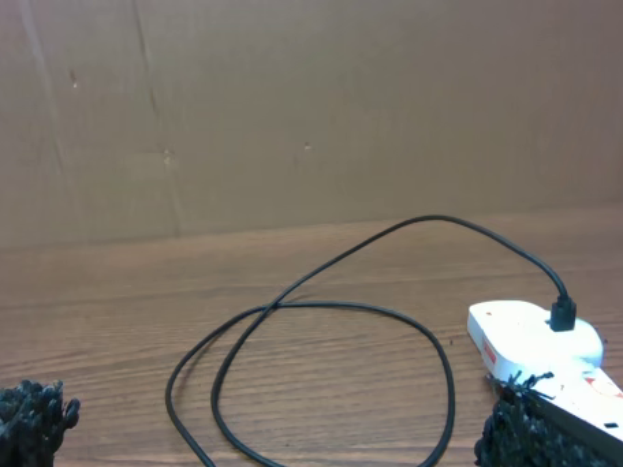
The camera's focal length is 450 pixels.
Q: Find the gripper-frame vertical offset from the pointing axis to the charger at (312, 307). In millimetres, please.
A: 176 mm down
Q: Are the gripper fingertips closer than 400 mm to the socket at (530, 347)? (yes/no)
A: Yes
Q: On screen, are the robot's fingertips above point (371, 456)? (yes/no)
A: Yes
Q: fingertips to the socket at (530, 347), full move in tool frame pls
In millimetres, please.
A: 164 mm right, 111 mm down, 165 mm forward
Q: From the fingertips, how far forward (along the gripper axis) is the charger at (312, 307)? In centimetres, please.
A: ~31.2 cm
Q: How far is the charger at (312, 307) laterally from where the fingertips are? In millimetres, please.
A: 30 mm right
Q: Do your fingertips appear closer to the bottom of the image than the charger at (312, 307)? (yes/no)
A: Yes
